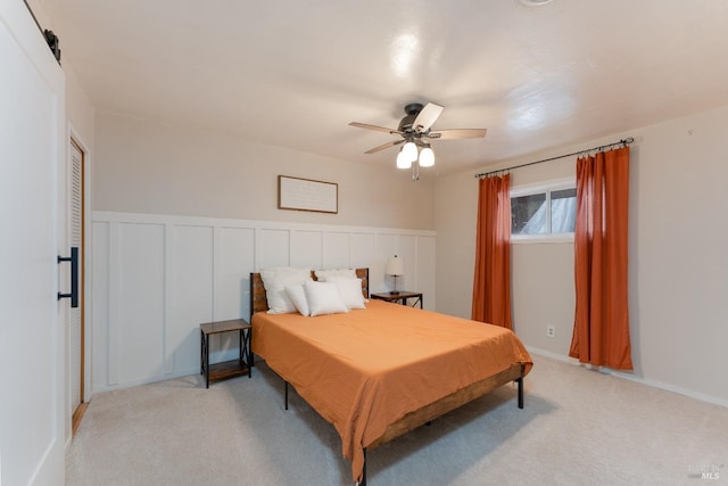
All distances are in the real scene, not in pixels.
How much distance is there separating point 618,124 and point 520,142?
863 mm

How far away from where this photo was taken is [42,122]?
120 centimetres

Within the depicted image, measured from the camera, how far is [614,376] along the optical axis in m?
3.22

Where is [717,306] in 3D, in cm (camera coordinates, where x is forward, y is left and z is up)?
(271, -303, -55)

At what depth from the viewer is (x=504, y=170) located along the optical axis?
4.29 metres

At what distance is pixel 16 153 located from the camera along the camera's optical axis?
996 millimetres

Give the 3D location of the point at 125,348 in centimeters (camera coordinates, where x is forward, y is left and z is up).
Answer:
(290, 219, -97)

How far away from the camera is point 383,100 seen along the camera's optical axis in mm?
2553

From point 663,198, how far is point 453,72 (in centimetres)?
251

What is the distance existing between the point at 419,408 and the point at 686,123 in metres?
3.47

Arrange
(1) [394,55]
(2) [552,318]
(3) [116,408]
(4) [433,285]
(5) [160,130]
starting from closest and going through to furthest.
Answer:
(1) [394,55] → (3) [116,408] → (5) [160,130] → (2) [552,318] → (4) [433,285]

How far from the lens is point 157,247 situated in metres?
3.06

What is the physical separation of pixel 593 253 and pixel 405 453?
111 inches

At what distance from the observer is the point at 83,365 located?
8.52 feet

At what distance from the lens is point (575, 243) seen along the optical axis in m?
3.47

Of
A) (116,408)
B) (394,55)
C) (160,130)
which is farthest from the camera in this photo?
(160,130)

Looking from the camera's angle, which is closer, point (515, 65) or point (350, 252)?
point (515, 65)

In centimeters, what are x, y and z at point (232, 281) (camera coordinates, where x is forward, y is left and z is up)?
(344, 143, -42)

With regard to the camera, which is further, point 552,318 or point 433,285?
point 433,285

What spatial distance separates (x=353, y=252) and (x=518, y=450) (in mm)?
2867

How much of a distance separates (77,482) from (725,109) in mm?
5301

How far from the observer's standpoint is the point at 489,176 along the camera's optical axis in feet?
14.5
